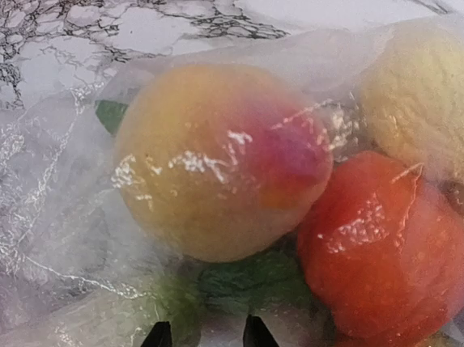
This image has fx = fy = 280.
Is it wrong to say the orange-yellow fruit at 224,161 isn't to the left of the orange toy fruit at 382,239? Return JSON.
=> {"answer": "yes"}
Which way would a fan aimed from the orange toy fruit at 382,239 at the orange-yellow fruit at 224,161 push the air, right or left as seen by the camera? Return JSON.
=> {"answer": "left"}
